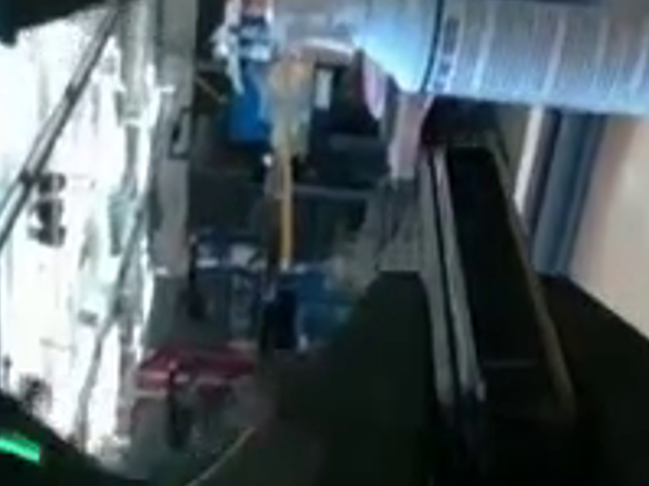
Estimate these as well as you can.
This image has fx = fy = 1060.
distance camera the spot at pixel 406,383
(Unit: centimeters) 8
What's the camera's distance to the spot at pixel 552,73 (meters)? 0.41
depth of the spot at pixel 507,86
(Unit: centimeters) 41
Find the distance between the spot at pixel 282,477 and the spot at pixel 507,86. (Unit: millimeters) 362
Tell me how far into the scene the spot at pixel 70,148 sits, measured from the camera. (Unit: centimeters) 514
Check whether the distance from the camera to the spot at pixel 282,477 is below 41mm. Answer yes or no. No.
